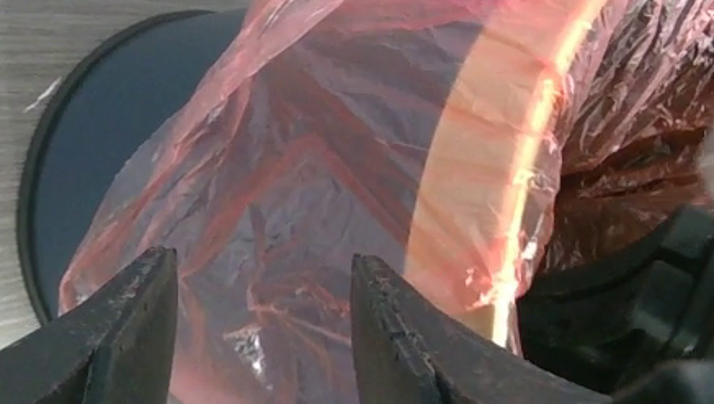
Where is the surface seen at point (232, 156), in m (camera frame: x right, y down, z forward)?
(-0.037, -0.014, 0.206)

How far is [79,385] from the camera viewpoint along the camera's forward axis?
0.076 meters

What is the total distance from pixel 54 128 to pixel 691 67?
0.910 ft

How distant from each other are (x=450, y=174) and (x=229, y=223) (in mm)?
69

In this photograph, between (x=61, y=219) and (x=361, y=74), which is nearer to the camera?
(x=361, y=74)

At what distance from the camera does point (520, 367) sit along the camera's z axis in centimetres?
8.6

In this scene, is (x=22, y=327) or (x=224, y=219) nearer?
(x=224, y=219)

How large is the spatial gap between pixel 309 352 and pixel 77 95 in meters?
0.214

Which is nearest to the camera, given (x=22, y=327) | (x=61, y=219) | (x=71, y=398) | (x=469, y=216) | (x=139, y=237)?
(x=71, y=398)

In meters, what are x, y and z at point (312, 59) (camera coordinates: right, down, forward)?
(-0.013, -0.040, 0.199)

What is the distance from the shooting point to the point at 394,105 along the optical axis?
0.183 meters

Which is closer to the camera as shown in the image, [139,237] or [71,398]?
[71,398]

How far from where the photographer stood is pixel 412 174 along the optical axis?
6.89 inches

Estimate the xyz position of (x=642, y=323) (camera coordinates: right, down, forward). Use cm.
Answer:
(7.7, 3.3, 20.4)

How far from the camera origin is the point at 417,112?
0.179 metres

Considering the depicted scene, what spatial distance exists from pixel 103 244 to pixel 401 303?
5.49 inches

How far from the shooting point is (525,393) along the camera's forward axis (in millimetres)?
75

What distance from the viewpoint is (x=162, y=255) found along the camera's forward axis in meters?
0.132

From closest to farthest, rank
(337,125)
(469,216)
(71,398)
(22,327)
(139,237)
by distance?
(71,398) → (469,216) → (337,125) → (139,237) → (22,327)

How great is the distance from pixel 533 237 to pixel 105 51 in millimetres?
267

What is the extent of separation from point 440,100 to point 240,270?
7.2 centimetres

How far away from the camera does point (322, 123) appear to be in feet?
0.630

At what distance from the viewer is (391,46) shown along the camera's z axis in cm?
19.0
